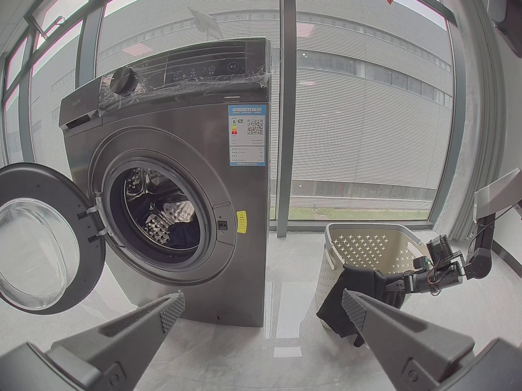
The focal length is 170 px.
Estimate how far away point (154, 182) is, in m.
0.661
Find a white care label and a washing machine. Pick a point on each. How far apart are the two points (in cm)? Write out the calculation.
White care label: pixel (247, 120), depth ~ 27.6 cm
Washing machine: pixel (166, 138), depth ~ 29.8 cm
Offset across the image ~ 16.4 cm
Depth offset = 29.8 - 27.6 = 2.2 cm
Straight-line distance = sqrt(offset across the image**2 + depth offset**2) = sqrt(16.4**2 + 2.2**2) = 16.5 cm
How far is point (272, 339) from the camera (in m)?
0.533
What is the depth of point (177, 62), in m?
0.230
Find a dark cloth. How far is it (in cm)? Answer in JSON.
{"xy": [368, 281], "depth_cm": 38.0}
